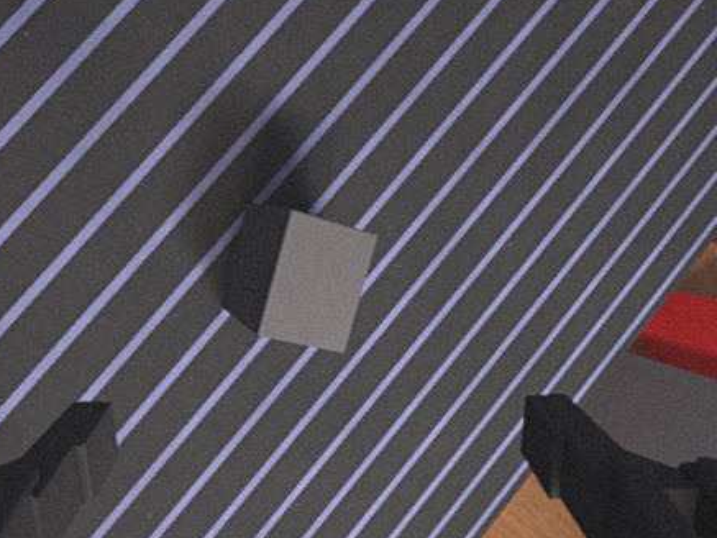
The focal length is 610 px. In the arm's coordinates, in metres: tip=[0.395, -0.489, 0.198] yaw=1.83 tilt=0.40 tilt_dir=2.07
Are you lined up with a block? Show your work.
Block: pixel (297, 276)
Where the gripper would land: (187, 301)
Offset right in the image ~ 0.035 m
Offset up in the image ~ 0.020 m
Image right, in the arm's axes = (cos(yaw), sin(yaw)) = (cos(1.83), sin(1.83)) = (-0.256, 0.967)
Image up, in the arm's axes = (-sin(yaw), cos(yaw)) = (-0.967, -0.256)
Move = offset right * image right + offset up * image up = 0.035 * (-0.256, 0.967) + 0.020 * (-0.967, -0.256) = (-0.028, 0.029) m
Goal = tip + move = (0.395, -0.489) + (-0.028, 0.029) = (0.367, -0.460) m
Distance to move = sqrt((-0.028)**2 + 0.029**2) = 0.040 m
Lined up (within 0.02 m)? 0.040 >= 0.02, so no
